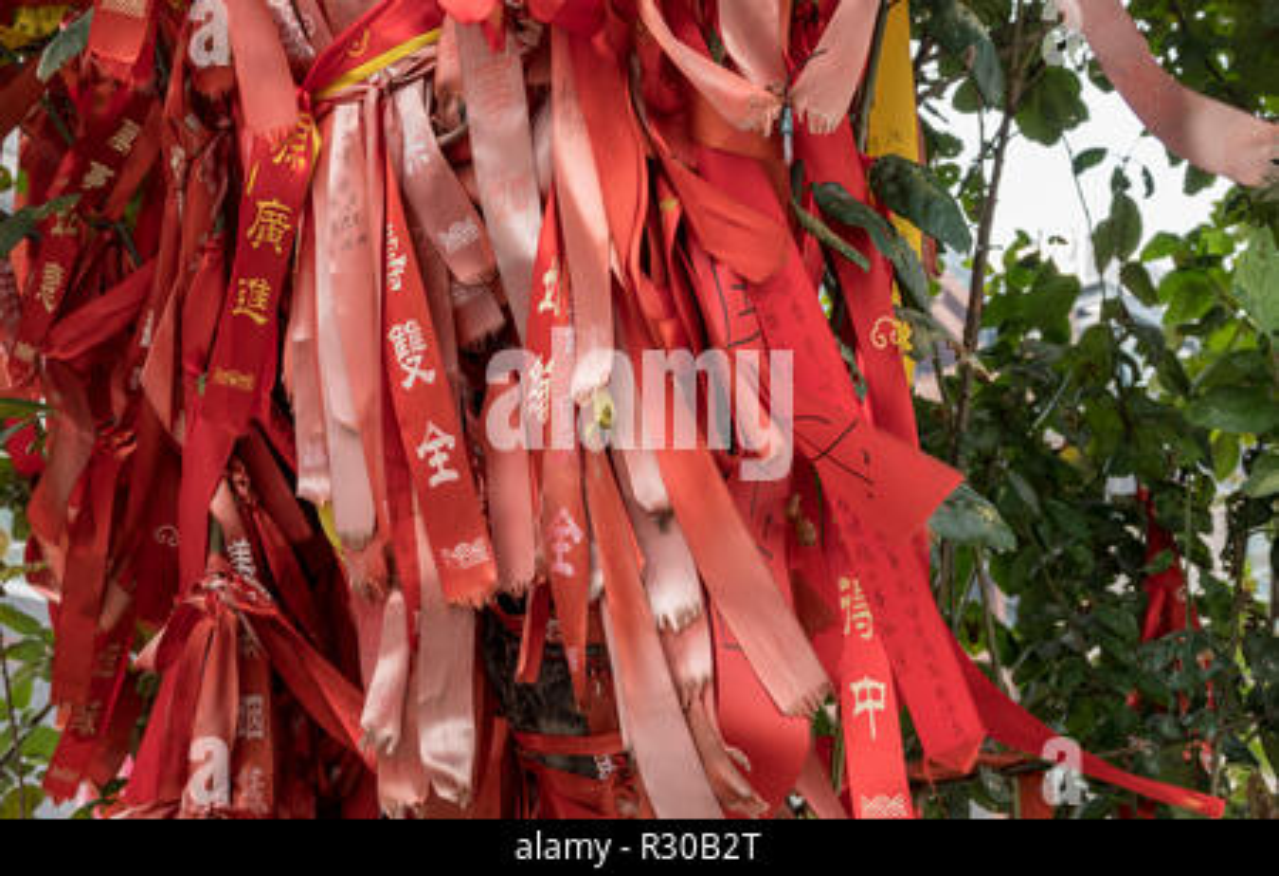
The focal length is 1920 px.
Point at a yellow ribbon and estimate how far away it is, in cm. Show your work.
Position in the image: (379, 63)
Edge pixels: (316, 98), (439, 32)
Span in the image = √((439 - 316)² + (98 - 32)²) = 140 px
Actual span ≈ 10.1 cm
Depth = focal length × actual span / span in the image = 1920 × 10.1 / 140 = 138.5 cm
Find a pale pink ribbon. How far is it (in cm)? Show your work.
Position in the image: (342, 319)
Edge pixels: (336, 109), (353, 547)
Span in the image = √((353 - 336)² + (547 - 109)²) = 438 px
Actual span ≈ 31.0 cm
Depth = focal length × actual span / span in the image = 1920 × 31.0 / 438 = 135.9 cm
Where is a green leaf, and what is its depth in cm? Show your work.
Position in the image: (879, 240)
Edge pixels: (822, 183), (930, 308)
Span in the image = √((930 - 822)² + (308 - 183)²) = 165 px
Actual span ≈ 11.4 cm
Depth = focal length × actual span / span in the image = 1920 × 11.4 / 165 = 132.7 cm
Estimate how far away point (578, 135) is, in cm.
132.0
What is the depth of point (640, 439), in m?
1.276
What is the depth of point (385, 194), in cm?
137.4
